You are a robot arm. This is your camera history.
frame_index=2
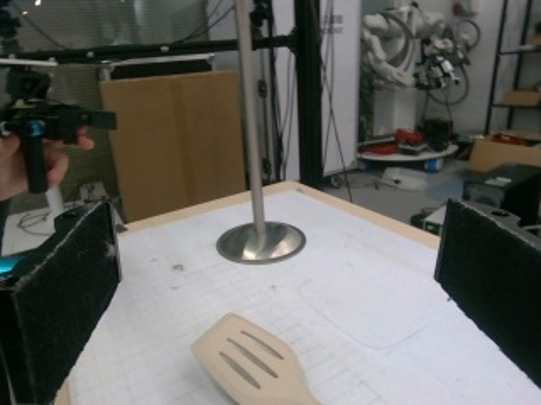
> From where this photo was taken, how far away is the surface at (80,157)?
2.42 meters
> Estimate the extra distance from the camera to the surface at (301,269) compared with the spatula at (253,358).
0.19 meters
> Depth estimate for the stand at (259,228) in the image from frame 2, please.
0.60 meters
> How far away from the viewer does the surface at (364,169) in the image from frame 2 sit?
3.20 meters
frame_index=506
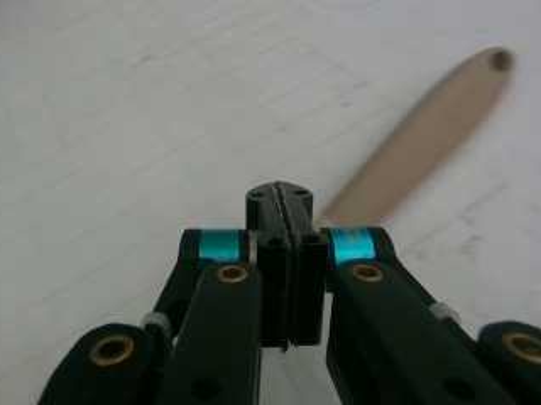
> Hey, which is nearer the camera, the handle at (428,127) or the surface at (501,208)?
The surface at (501,208)
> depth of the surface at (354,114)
0.17 meters
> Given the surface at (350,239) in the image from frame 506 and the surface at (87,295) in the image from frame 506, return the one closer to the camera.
The surface at (350,239) in the image from frame 506
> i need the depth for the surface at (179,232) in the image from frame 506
0.14 meters
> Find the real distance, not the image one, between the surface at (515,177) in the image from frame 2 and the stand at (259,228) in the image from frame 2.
1.55 meters
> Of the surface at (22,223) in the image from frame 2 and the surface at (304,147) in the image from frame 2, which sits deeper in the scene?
The surface at (22,223) in the image from frame 2
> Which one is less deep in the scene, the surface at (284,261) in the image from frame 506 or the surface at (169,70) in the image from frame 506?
The surface at (284,261) in the image from frame 506
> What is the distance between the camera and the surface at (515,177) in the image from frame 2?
1.70 meters
